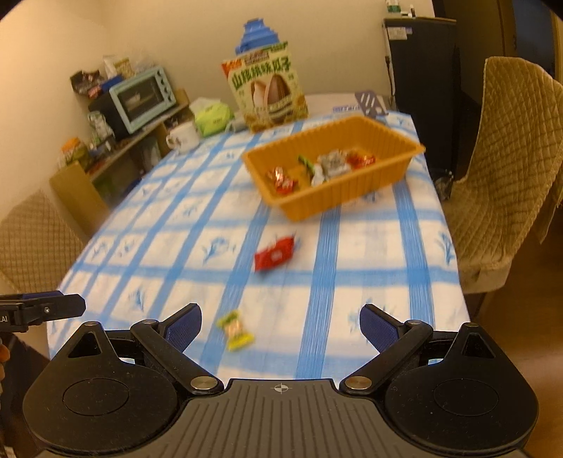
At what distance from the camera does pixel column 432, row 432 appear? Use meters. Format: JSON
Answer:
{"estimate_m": 0.036}
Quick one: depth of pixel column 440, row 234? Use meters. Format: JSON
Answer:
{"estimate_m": 0.324}
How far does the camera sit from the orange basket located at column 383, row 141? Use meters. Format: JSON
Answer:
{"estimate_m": 0.455}
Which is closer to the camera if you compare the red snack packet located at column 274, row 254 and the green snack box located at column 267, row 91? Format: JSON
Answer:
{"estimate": "red snack packet"}
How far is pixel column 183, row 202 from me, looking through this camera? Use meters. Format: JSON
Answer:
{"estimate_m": 0.569}
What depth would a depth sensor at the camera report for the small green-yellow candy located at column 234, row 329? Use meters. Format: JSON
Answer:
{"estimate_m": 0.294}
